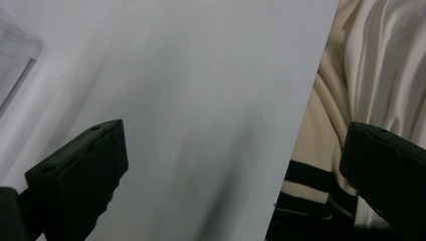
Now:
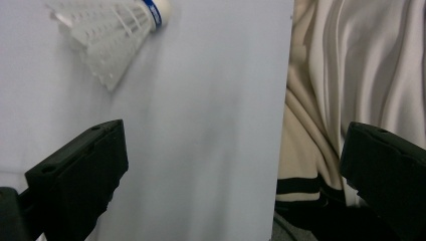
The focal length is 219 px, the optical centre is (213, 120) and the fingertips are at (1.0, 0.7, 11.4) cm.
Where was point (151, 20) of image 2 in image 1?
out of view
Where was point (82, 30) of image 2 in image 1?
out of view
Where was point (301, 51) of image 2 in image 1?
[339, 35]
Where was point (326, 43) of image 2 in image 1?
[367, 28]
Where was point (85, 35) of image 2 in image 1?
out of view
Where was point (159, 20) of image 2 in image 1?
out of view
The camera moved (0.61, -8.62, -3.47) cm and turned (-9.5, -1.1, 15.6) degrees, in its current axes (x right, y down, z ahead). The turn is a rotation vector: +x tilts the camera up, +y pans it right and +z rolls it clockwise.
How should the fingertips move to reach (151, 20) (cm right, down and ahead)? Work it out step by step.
Same point in image 1: out of view, so can't triangulate
Depth by eye ≈ 16.3 cm
Right of the camera = (x - centre x) * depth / focal length = (151 - 213) * 16.3 / 219 = -4.6 cm
Down from the camera = (y - centre y) * depth / focal length = (20 - 120) * 16.3 / 219 = -7.4 cm
From the fingertips = (right, down, depth) - fingertips = (-4.6, -7.4, 16.3) - (1.0, 0.7, 11.4) = (-5.6, -8.1, 4.9) cm
Between the fingers? no
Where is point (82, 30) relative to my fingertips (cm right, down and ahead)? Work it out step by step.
Same point in image 1: out of view, so can't triangulate
Depth by eye ≈ 12.6 cm
Right of the camera = (x - centre x) * depth / focal length = (82 - 213) * 12.6 / 219 = -7.5 cm
Down from the camera = (y - centre y) * depth / focal length = (30 - 120) * 12.6 / 219 = -5.2 cm
From the fingertips = (right, down, depth) - fingertips = (-7.5, -5.2, 12.6) - (1.0, 0.7, 11.4) = (-8.5, -5.9, 1.2) cm
Between the fingers? no
